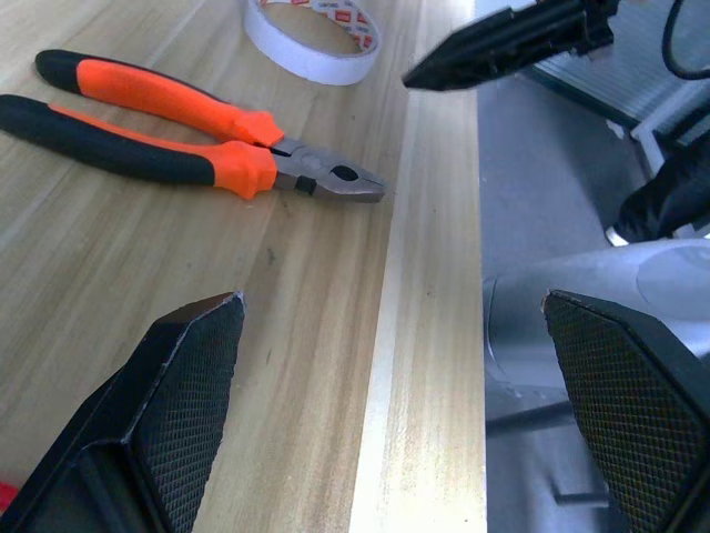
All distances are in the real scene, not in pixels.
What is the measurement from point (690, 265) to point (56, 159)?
1.126 ft

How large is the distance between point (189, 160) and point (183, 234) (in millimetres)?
30

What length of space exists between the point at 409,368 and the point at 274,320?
0.060 metres

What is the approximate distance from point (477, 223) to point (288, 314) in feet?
0.428

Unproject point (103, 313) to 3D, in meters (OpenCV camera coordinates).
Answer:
(-0.085, 0.016, 0.147)

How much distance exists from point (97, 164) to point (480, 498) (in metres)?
0.197

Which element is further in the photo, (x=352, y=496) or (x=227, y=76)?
(x=227, y=76)

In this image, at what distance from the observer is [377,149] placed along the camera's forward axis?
249mm

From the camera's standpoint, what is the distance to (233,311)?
98mm

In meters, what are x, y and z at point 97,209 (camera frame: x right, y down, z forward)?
(-0.098, -0.022, 0.165)

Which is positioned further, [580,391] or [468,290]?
[468,290]

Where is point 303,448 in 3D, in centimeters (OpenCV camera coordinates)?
(-1.8, 6.3, 15.2)

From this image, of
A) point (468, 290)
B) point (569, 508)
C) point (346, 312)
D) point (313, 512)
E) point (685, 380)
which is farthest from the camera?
point (569, 508)

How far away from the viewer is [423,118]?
0.283 metres

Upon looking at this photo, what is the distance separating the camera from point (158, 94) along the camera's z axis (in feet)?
0.621

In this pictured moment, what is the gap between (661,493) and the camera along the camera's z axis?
0.208 feet

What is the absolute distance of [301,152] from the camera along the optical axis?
202mm

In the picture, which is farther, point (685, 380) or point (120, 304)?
point (120, 304)

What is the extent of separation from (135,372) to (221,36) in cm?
23.6

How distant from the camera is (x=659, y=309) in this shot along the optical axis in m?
0.264

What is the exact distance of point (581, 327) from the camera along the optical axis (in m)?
0.087

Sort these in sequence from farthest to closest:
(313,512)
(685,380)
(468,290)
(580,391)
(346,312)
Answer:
(468,290)
(346,312)
(313,512)
(580,391)
(685,380)

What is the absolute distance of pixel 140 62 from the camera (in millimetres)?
210
